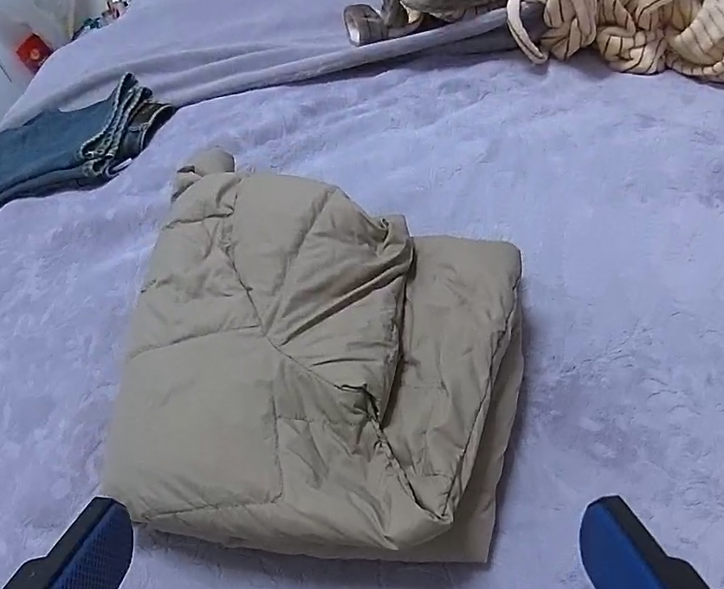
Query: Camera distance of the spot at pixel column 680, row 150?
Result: Roughly 50.9 cm.
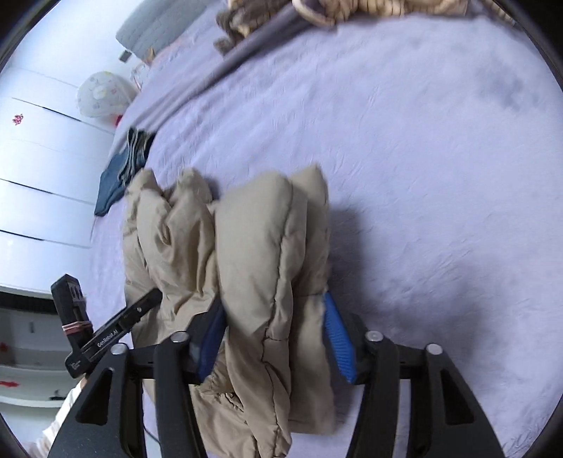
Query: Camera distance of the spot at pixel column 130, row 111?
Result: Roughly 84.0 cm.
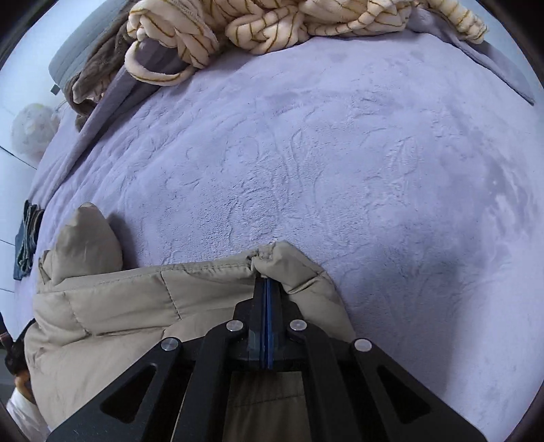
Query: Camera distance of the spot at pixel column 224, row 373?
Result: Roughly 5.4 cm.
